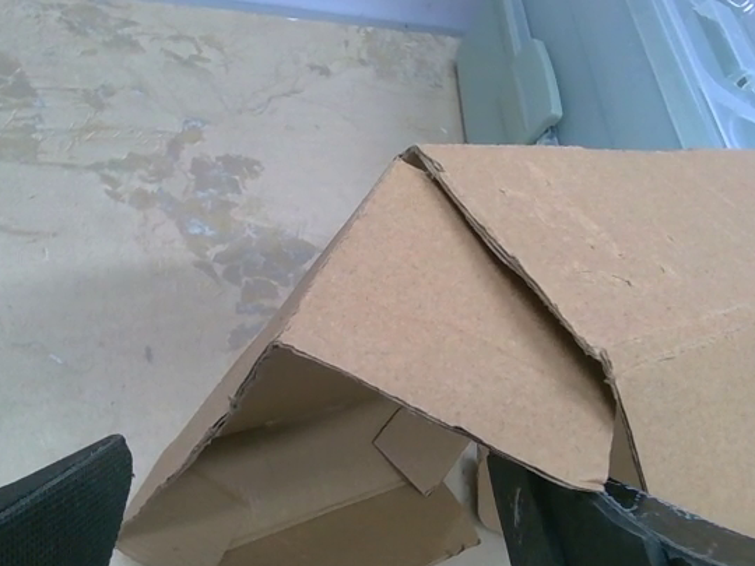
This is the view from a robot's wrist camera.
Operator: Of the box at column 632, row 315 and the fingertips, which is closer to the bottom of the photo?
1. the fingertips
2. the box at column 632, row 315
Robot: 1
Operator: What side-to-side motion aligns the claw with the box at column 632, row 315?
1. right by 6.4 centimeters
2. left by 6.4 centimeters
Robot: 1
